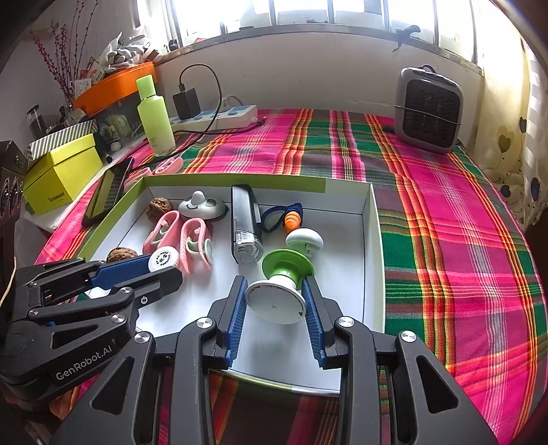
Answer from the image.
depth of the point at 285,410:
0.09 m
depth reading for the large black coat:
not in frame
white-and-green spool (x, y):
279,285
